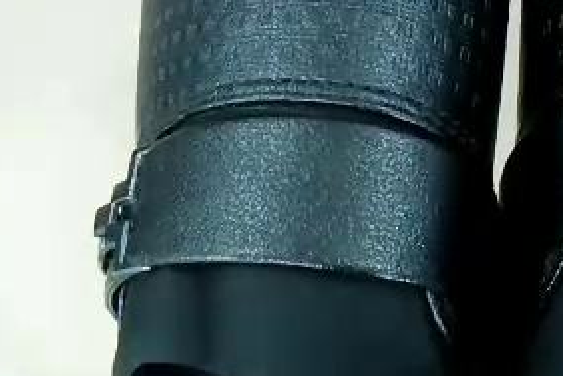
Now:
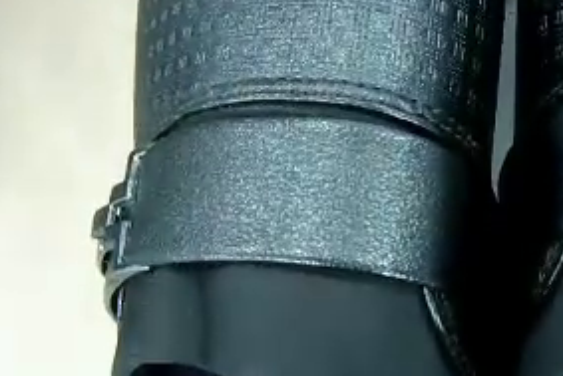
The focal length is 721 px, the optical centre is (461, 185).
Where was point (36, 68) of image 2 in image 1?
out of view
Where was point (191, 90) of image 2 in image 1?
moved
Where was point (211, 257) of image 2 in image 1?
moved
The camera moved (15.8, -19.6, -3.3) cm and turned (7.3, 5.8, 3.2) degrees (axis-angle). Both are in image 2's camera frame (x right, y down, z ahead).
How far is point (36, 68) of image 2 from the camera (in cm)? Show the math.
In image 1: out of view, so can't triangulate
Depth: about 34.7 cm
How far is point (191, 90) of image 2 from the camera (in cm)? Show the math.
In image 1: it moved, so can't triangulate
Depth: about 10.8 cm
